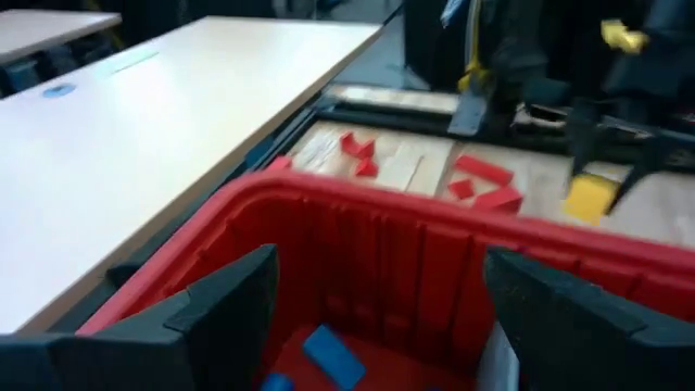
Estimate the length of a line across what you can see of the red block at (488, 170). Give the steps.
Real size ≈ 9.2 cm
Edges: (458, 159), (510, 179)
Apparent size = √((510 - 458)² + (179 - 159)²) = 56 px
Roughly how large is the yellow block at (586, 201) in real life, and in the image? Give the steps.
Real size ≈ 4.1 cm
Edges: (580, 218), (597, 176)
Apparent size = √((597 - 580)² + (218 - 176)²) = 45 px
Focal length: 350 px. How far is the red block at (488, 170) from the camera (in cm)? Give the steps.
Distance from the camera = focal length · real size / apparent size = 350 · 9.2 / 56 = 57.5 cm
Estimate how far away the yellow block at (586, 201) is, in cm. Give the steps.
Distance from the camera = focal length · real size / apparent size = 350 · 4.1 / 45 = 31.9 cm
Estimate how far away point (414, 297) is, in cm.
29.7
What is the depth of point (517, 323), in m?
0.09
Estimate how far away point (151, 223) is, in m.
0.50
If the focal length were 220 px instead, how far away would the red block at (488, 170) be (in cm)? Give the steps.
Distance from the camera = focal length · real size / apparent size = 220 · 9.2 / 56 = 36.1 cm
